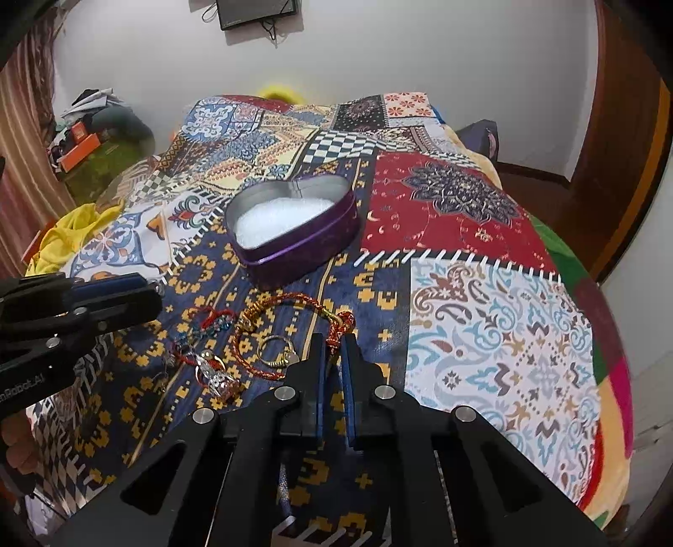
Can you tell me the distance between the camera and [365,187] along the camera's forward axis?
233mm

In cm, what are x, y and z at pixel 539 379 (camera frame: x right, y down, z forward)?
(10.3, 4.9, 8.8)

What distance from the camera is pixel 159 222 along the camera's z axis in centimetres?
22.2

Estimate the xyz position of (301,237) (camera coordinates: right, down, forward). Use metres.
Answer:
(-0.017, -0.025, 0.156)

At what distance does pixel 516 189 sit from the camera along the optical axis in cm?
124.9

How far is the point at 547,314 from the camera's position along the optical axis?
108 millimetres

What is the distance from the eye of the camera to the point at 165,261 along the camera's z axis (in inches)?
8.06

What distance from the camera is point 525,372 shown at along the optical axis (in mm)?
92

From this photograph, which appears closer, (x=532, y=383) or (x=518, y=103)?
(x=532, y=383)

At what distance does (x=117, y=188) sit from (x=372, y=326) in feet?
4.213

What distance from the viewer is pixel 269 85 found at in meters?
1.098

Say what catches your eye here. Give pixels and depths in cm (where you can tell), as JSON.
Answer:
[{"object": "ring", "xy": [276, 351]}, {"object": "red-gold bracelet", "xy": [295, 333]}, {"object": "patchwork bedspread", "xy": [484, 303], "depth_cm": 12.1}]

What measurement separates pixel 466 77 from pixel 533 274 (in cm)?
149.0

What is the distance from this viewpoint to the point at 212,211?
252 mm

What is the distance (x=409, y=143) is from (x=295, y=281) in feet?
1.430

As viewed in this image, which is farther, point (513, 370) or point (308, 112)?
point (308, 112)

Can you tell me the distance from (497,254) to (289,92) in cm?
143.4

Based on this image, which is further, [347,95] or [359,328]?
[347,95]
